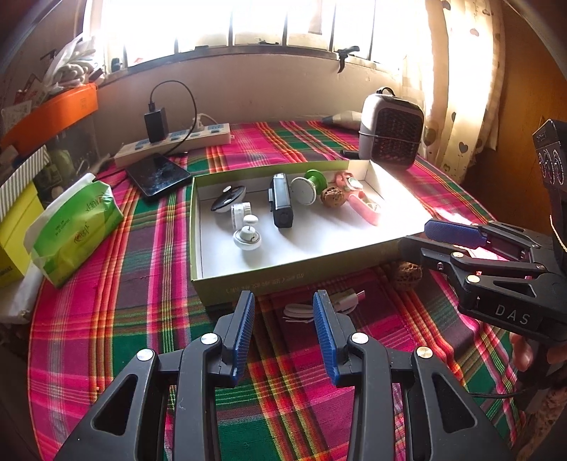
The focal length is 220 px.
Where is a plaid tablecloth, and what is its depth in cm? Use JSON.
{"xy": [106, 312], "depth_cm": 14.2}
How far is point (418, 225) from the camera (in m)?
0.217
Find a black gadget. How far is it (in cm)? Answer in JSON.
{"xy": [280, 200], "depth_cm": 21.2}
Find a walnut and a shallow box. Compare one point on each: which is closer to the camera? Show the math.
Walnut: pixel (332, 195), depth ~ 23.1 cm
Shallow box: pixel (248, 284), depth ~ 15.1 cm
Comparison: 15.1 < 23.1
Answer: shallow box
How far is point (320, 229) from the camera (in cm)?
22.4
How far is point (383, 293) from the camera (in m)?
0.174
